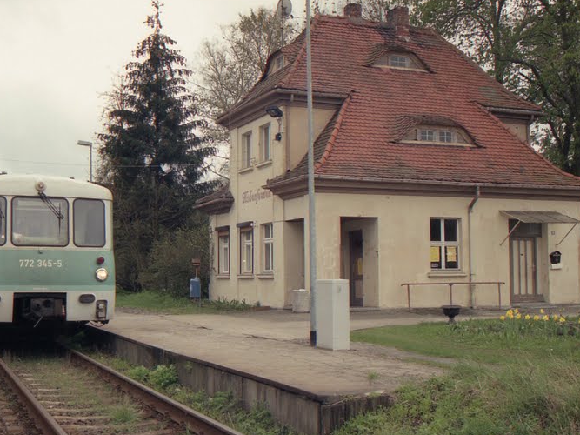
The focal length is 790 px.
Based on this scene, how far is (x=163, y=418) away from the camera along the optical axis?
28.7ft

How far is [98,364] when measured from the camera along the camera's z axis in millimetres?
12333

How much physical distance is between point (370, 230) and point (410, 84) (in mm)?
6418

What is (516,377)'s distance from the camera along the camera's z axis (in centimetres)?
779

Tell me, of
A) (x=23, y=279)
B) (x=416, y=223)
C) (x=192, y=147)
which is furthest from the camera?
(x=192, y=147)

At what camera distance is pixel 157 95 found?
129ft

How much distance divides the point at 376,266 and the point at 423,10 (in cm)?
1287

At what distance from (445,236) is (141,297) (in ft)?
42.3

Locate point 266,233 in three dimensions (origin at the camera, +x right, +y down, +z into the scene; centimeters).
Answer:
(-75, 51, 2492)

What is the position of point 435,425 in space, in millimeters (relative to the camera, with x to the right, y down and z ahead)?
(1349, 1941, 7422)

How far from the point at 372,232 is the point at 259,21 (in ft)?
69.5

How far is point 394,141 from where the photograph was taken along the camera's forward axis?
2409cm

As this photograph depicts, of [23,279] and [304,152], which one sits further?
[304,152]

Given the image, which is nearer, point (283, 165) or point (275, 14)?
point (283, 165)

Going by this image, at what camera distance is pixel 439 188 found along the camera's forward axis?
23361 mm

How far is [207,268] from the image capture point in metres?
29.1

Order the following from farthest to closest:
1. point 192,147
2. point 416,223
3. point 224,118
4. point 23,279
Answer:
1. point 192,147
2. point 224,118
3. point 416,223
4. point 23,279

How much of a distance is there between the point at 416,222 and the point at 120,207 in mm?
19712

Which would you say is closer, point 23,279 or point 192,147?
point 23,279

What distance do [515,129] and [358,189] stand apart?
9.00 metres

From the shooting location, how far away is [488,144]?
84.4ft

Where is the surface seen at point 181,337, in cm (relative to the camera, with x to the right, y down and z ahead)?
(-209, 230, 1504)

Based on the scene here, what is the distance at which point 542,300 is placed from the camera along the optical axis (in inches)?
993
